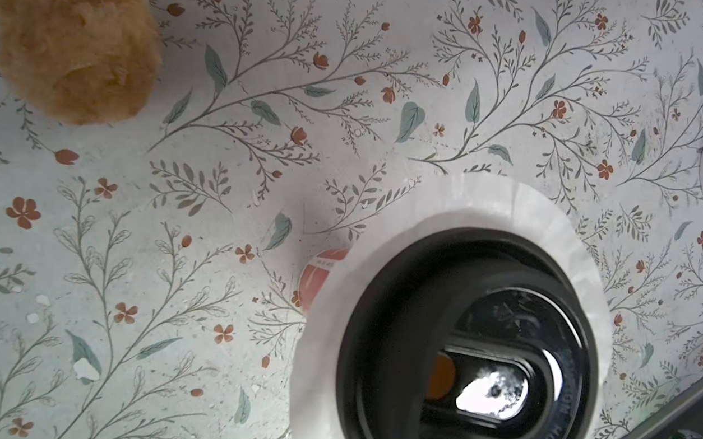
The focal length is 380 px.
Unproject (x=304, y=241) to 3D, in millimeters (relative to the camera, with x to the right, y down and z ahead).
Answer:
(-34, 17, 280)

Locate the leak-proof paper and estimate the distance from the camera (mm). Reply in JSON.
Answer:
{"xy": [320, 392], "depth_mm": 109}

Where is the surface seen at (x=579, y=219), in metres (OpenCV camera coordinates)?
(0.213, 0.001, 0.342)

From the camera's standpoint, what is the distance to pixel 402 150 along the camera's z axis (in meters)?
0.300

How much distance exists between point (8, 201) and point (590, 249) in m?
0.447

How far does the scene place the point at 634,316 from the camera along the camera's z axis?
36.2cm

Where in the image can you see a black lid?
(466, 369)

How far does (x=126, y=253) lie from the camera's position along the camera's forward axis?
0.823 ft

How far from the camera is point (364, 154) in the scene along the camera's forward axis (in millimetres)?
292

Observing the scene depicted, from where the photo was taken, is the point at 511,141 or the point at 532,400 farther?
the point at 511,141

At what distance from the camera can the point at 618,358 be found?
358 millimetres

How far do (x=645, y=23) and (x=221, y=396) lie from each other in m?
0.484

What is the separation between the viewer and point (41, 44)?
183 mm

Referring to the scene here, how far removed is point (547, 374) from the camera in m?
0.110

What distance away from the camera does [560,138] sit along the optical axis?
0.337m

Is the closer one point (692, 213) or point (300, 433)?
point (300, 433)

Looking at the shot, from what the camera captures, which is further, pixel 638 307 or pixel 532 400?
pixel 638 307

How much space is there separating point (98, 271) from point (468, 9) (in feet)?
1.068

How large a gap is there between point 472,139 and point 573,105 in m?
0.108
